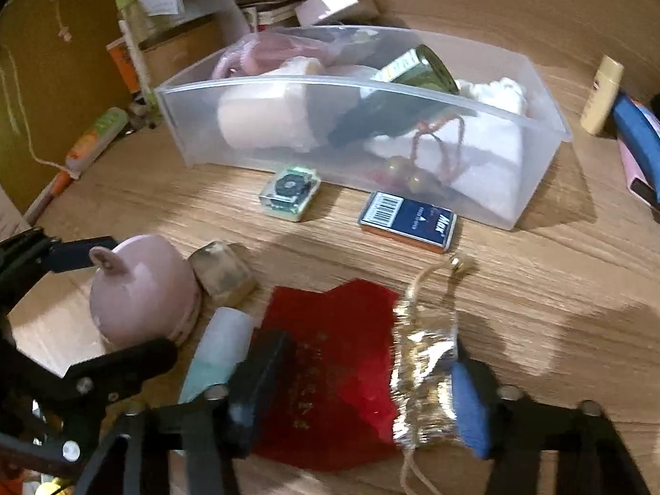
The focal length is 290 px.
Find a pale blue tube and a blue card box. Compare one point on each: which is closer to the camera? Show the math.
Pale blue tube: at (217, 351), depth ≈ 11.0 cm
Blue card box: at (408, 224), depth ≈ 15.5 cm
Compare the depths: 11.0 < 15.5
Closer to the camera: pale blue tube
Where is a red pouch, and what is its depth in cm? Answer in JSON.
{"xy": [331, 374], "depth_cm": 10.8}
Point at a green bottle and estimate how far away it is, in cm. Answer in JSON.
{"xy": [427, 74], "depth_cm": 13.0}
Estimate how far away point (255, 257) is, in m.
0.154
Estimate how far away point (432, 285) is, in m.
0.142
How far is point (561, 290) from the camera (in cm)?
13.7
